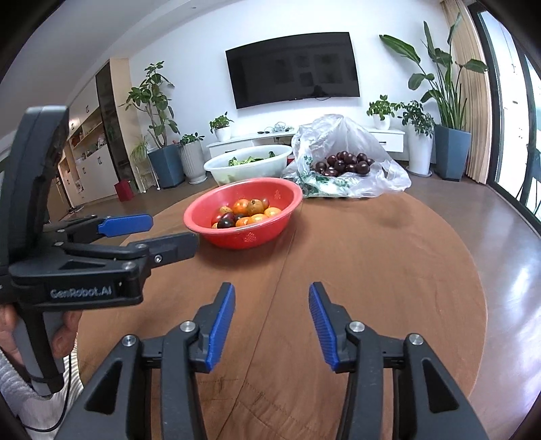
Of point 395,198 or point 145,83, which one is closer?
point 395,198

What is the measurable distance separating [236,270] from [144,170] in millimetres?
3046

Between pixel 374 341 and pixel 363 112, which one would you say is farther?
pixel 363 112

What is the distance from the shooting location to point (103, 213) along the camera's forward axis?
2375 millimetres

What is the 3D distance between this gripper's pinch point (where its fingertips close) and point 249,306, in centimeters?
10.7

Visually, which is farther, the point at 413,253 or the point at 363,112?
the point at 363,112

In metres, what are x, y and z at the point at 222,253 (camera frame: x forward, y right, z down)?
(0.316, -0.075, 0.027)

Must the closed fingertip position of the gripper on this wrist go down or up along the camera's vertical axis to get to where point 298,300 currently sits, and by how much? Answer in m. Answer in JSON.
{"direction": "down", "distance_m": 0.035}

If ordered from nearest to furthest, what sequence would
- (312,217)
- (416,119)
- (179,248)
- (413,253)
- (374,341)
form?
(374,341) < (179,248) < (413,253) < (312,217) < (416,119)

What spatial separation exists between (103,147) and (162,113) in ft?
4.93

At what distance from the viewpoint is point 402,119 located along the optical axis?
153.1cm

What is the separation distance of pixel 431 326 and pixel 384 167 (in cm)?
27.7

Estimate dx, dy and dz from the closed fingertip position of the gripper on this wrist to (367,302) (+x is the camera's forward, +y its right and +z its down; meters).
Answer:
(0.070, 0.103, 0.036)

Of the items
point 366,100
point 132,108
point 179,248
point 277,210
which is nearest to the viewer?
point 179,248

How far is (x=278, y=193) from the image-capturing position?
384 millimetres

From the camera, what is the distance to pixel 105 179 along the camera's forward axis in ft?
8.98

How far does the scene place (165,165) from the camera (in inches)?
89.19

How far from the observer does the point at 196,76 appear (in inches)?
72.09

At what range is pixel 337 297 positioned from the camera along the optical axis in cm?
21.4

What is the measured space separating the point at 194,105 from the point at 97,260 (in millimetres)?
2684

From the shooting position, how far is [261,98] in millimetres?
1898

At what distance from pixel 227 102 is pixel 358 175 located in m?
2.24

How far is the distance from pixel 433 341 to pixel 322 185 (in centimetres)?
31.9

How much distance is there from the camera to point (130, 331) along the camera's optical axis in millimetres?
202

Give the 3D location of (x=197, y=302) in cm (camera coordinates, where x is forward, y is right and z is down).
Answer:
(23.8, -9.1, 8.3)

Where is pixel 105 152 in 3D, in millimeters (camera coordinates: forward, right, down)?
(2438, -2762, -1376)

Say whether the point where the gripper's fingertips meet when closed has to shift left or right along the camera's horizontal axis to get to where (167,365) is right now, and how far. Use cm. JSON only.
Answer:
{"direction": "left", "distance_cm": 3.6}
